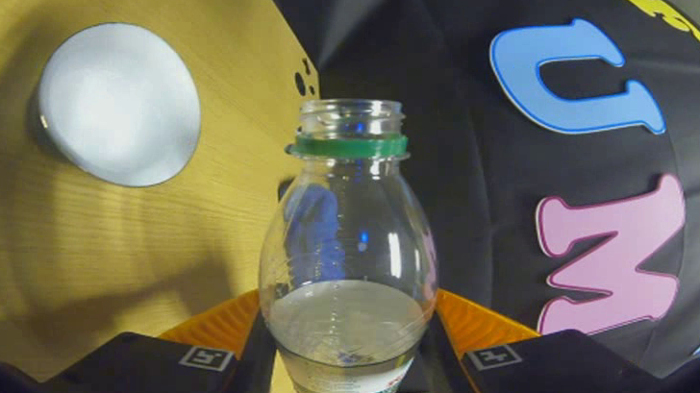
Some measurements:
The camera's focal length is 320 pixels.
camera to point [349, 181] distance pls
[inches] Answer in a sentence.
Along the camera's viewing axis, point [349, 181] is 3.6 inches out.
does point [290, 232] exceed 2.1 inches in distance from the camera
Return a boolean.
True
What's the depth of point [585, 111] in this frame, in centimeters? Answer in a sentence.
The depth of point [585, 111] is 41.1 centimeters.
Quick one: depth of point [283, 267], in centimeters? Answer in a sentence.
The distance between the lens and point [283, 267] is 9.6 centimeters.
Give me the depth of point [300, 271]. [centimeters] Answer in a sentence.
From the lens, point [300, 271] is about 9.3 centimeters away.
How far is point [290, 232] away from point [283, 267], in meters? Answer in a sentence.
The Euclidean distance from point [290, 232] to point [283, 267] measures 0.013 meters.
